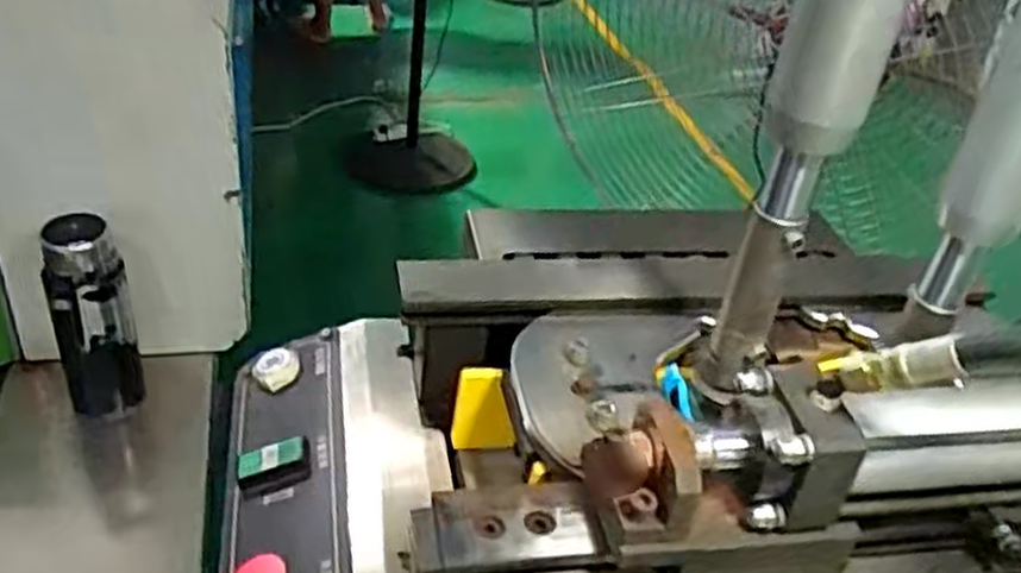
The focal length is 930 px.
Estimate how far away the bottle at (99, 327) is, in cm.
103.9
